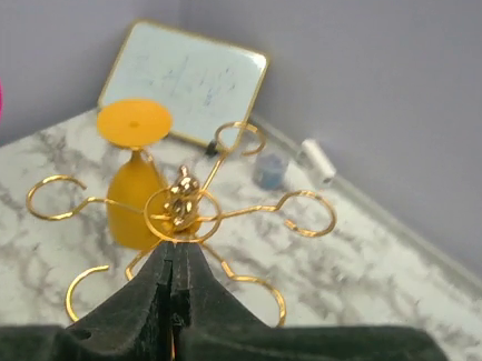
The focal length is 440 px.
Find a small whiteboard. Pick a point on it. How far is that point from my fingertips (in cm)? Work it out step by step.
Where the fingertips would meet: at (176, 247), depth ≈ 14.9 cm
Small whiteboard: at (198, 76), depth ≈ 86.7 cm
Forward = object depth - fingertip depth = 86.7 - 14.9 = 71.8 cm
Right of the fingertips ≈ 1.0 cm
Down from the fingertips ≈ -25.2 cm
Distance = sqrt(forward^2 + right^2 + down^2) = sqrt(71.8^2 + 1.0^2 + (-25.2)^2) = 76.1 cm
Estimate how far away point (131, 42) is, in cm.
90.0
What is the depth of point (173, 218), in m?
0.37
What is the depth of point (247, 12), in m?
0.84
